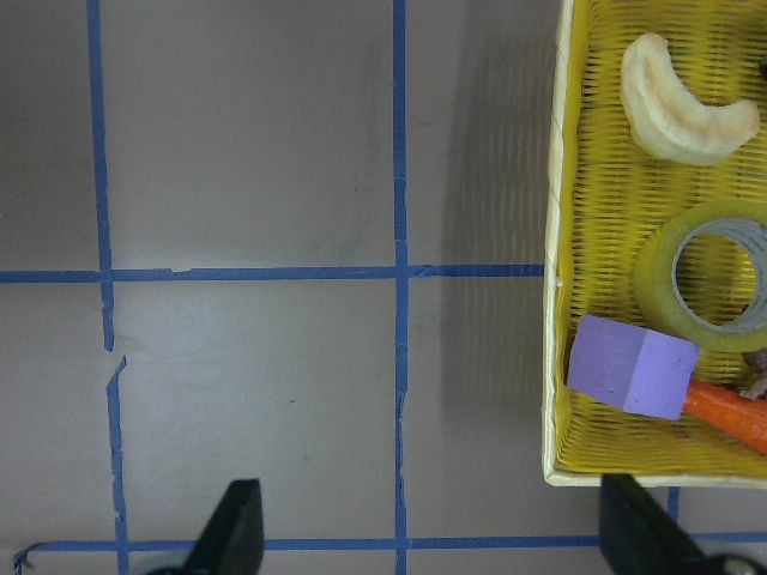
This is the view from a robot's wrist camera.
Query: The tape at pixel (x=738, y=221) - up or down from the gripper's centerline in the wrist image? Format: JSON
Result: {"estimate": "up"}
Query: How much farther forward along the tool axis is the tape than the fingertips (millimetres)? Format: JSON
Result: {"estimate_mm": 252}
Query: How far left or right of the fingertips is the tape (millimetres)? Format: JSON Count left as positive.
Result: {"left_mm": -240}
